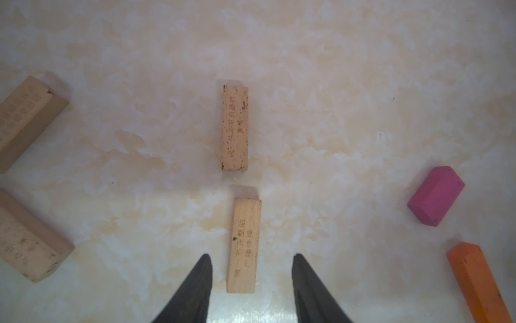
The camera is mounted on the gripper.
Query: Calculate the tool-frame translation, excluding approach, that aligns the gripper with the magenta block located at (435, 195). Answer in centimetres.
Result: 19.5 centimetres to the right and 3.0 centimetres down.
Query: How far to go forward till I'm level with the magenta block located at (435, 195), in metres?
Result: Approx. 0.093 metres.
